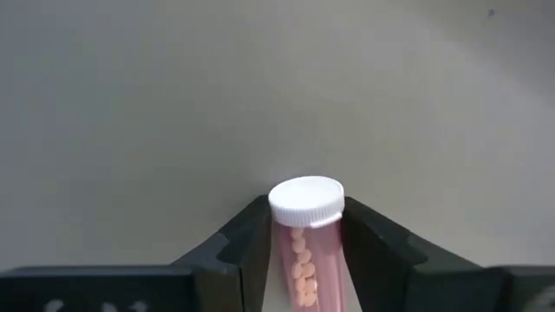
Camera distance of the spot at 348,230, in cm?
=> 9.3
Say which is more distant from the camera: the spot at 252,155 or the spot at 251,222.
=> spot at 252,155
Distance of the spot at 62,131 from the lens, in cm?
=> 8.5
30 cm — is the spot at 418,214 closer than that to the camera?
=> Yes
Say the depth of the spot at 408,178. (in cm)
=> 13.4
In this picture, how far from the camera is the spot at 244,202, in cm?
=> 11.0
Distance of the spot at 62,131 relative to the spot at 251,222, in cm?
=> 6.4
